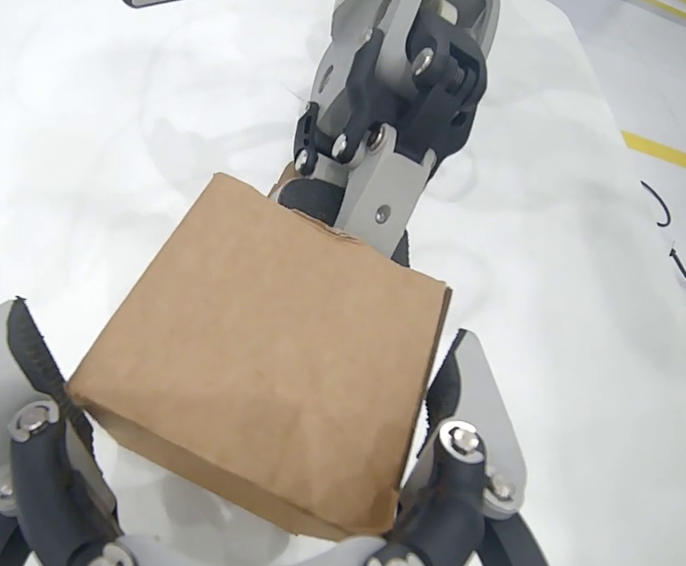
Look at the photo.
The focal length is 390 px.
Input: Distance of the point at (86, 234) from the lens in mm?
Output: around 178 millimeters
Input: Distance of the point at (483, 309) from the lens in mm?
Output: around 246 millimeters
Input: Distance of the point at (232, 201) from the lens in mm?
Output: around 121 millimeters
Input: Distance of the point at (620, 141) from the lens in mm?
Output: around 412 millimeters
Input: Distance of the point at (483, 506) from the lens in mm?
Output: around 81 millimeters
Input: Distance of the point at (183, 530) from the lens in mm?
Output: around 133 millimeters
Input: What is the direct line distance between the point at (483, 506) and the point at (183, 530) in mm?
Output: around 114 millimeters
